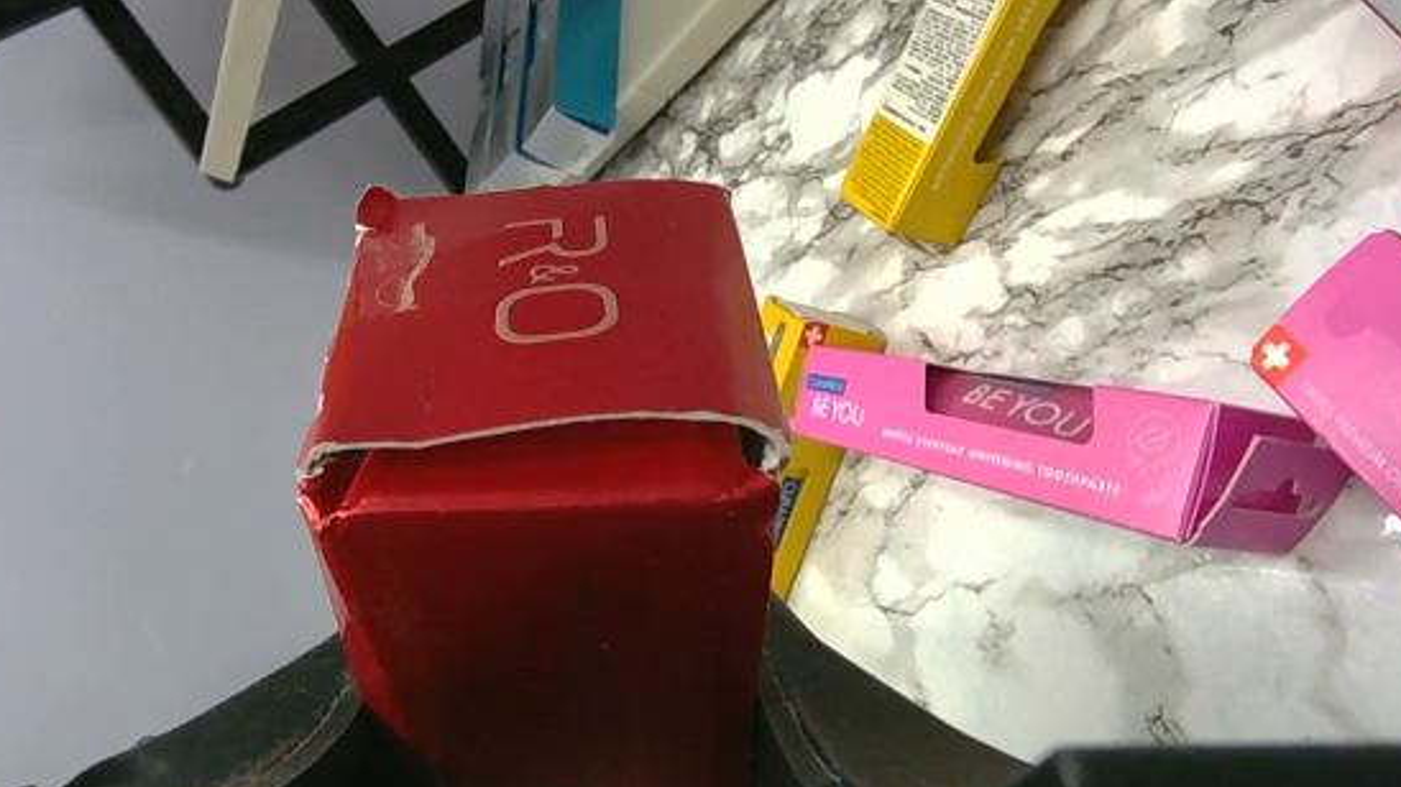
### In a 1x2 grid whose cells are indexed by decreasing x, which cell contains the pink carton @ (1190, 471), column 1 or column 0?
Column 0

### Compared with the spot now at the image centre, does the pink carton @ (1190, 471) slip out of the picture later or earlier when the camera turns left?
Earlier

